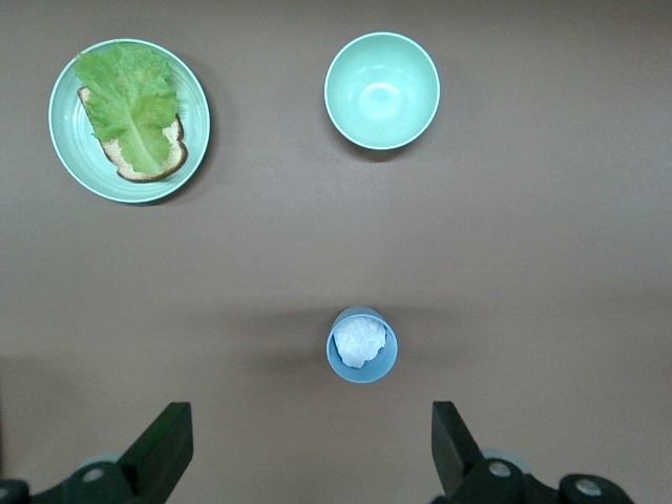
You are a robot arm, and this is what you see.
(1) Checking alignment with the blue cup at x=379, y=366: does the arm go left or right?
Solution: right
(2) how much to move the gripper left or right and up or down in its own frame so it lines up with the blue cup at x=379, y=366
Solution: right: 5.7 cm, down: 9.5 cm
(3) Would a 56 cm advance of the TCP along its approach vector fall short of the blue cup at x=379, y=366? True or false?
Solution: false
